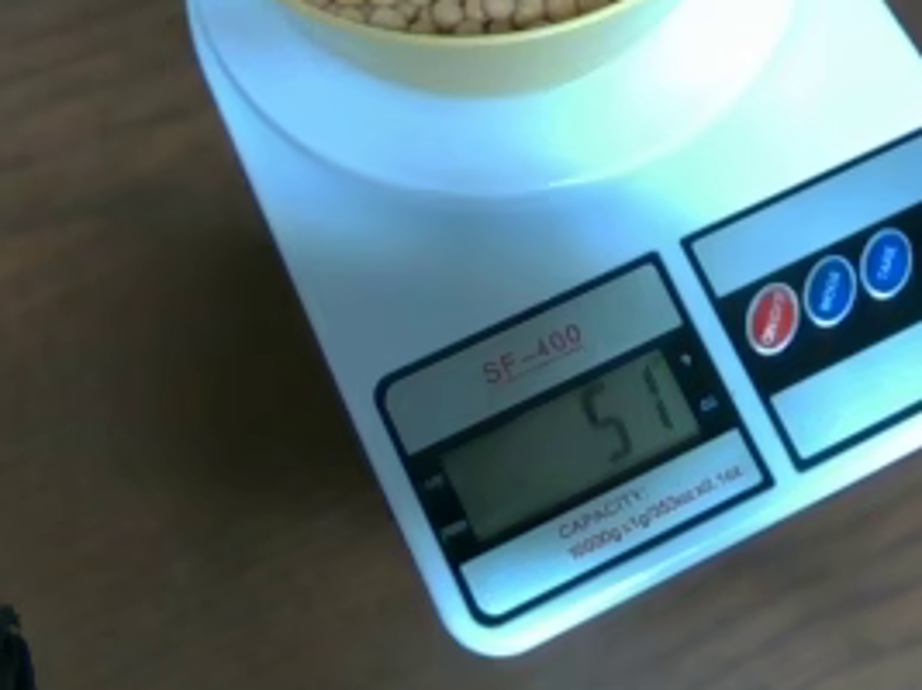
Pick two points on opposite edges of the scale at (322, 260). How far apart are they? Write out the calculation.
Real size ≈ 15.1 cm
Edge pixels: (309, 316), (896, 23)
Apparent size = √((896 − 309)² + (316 − 23)²) = 656 px
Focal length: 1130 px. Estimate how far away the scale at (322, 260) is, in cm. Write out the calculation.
Depth = focal length × real size / apparent size = 1130 × 15.1 / 656 = 26.0 cm
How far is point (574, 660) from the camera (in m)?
0.235
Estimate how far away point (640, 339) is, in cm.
23.9
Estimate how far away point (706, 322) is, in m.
0.241
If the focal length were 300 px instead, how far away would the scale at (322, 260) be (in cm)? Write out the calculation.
Depth = focal length × real size / apparent size = 300 × 15.1 / 656 = 6.9 cm
